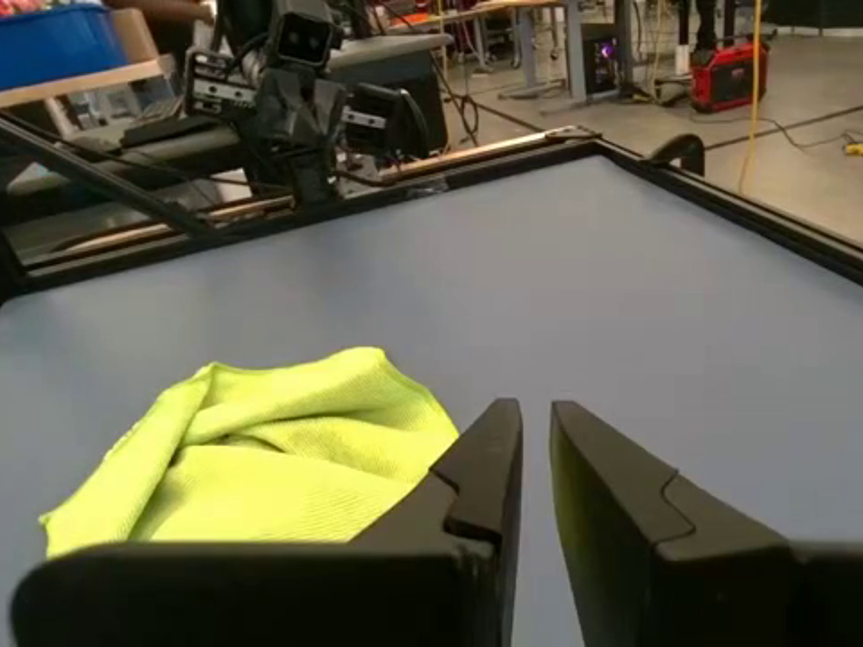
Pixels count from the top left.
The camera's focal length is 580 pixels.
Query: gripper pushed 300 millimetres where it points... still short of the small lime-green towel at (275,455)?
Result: Nope.
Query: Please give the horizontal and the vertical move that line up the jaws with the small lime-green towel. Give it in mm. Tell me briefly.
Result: Slide 115 millimetres to the left and 115 millimetres down.
